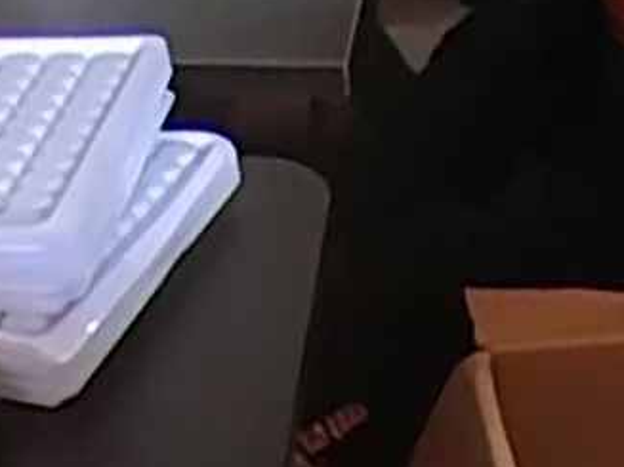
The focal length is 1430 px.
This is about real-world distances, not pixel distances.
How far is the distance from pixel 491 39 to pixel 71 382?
881 mm

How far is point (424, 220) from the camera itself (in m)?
1.085

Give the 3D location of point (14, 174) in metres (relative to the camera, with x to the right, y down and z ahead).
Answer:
(-0.088, -0.017, 0.439)

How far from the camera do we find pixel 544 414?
0.718 metres

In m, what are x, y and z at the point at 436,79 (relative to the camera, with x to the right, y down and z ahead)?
(0.111, -0.138, 1.285)

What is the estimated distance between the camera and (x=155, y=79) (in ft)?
1.639

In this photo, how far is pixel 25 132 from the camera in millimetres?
463

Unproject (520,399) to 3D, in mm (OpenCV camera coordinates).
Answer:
(105, 84, 719)

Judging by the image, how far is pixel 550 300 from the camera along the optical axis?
2.506 ft

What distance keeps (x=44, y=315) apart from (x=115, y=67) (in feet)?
0.361

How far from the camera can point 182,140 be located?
50.2 cm

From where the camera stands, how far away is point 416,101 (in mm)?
1311

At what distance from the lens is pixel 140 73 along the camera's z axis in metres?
0.494

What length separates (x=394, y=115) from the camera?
1.319m

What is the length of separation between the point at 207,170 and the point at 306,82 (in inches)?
4.72

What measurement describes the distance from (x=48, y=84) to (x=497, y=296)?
33.9 centimetres
